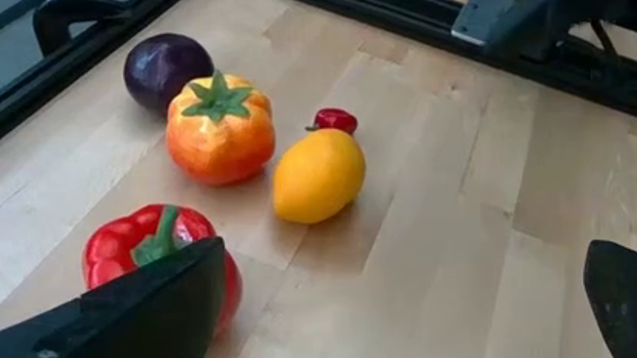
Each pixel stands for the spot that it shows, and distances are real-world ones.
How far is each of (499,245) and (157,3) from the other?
39.4 centimetres

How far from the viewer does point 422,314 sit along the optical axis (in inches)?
12.56

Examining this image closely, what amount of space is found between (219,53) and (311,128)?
14.3 centimetres

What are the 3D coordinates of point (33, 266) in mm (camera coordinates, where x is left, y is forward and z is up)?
(176, 323, -54)

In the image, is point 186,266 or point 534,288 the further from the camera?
point 534,288

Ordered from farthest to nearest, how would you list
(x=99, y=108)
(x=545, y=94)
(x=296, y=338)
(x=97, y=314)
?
(x=545, y=94)
(x=99, y=108)
(x=296, y=338)
(x=97, y=314)

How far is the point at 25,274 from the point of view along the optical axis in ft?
1.04

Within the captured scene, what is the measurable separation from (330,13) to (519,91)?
0.712 feet

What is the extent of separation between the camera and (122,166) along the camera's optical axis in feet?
1.25

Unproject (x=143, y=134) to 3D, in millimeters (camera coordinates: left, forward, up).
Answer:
(136, 403, 35)

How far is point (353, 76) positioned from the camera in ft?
1.56

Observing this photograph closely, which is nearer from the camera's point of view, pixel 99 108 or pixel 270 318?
pixel 270 318

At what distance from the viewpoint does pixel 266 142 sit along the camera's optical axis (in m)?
0.36

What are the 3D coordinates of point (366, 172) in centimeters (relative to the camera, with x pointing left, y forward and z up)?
(-3.9, 39.6, 0.5)

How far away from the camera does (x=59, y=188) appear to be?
0.36 meters

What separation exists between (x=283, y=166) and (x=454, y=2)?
0.33 meters

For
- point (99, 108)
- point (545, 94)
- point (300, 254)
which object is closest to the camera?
point (300, 254)

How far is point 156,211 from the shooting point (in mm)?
271

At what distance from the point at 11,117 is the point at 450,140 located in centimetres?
35.1

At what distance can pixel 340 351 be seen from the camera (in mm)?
300

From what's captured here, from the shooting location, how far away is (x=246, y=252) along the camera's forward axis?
340mm

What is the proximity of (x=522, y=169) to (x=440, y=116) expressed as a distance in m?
0.09

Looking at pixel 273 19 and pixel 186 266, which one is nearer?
pixel 186 266
